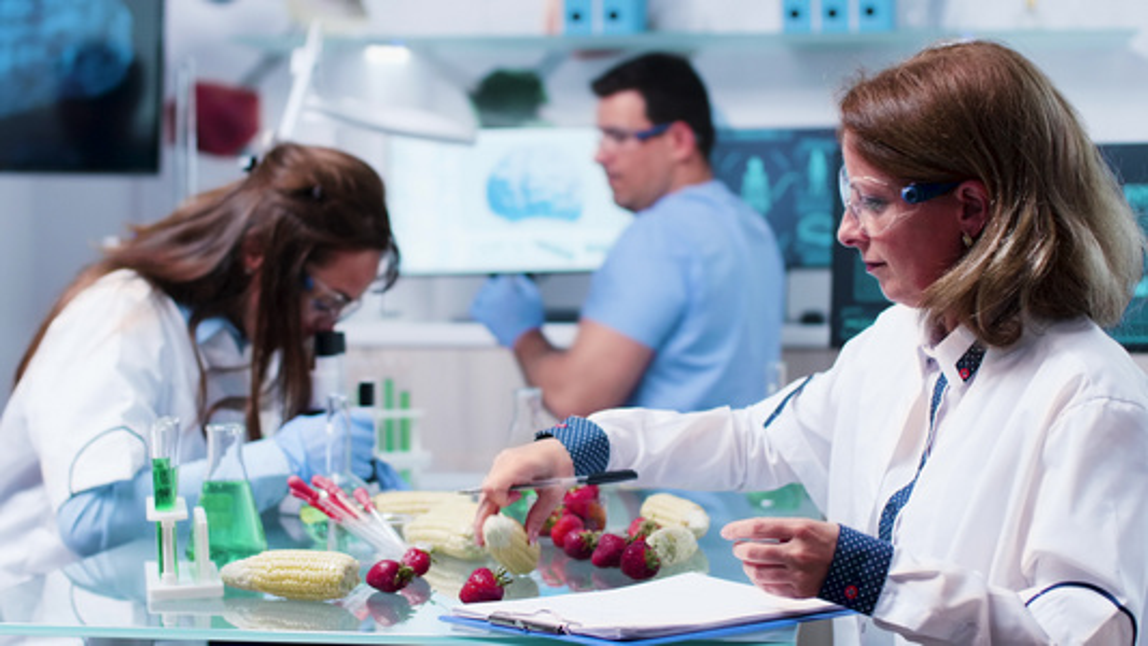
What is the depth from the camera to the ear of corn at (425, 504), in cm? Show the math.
Edge pixels: (373, 498), (467, 498)
True size across the line of sight ≈ 14.1 cm
Size in the image = 467 - 373 = 94 px
Focal length ≈ 1320 px
Distance = focal length · true size / size in the image = 1320 · 14.1 / 94 = 198.0 cm
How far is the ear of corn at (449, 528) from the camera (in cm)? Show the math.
Edge pixels: (403, 528), (474, 528)
True size across the line of sight ≈ 9.5 cm
Size in the image = 474 - 403 = 71 px
Distance = focal length · true size / size in the image = 1320 · 9.5 / 71 = 176.6 cm
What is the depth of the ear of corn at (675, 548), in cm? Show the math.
Edge pixels: (655, 555), (692, 531)
True size across the line of sight ≈ 5.8 cm
Size in the image = √((692 - 655)² + (555 - 531)²) = 44 px
Distance = focal length · true size / size in the image = 1320 · 5.8 / 44 = 174.0 cm
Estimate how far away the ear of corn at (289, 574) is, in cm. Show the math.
Edge pixels: (219, 571), (360, 579)
True size across the line of sight ≈ 16.6 cm
Size in the image = √((360 - 219)² + (579 - 571)²) = 141 px
Distance = focal length · true size / size in the image = 1320 · 16.6 / 141 = 155.4 cm
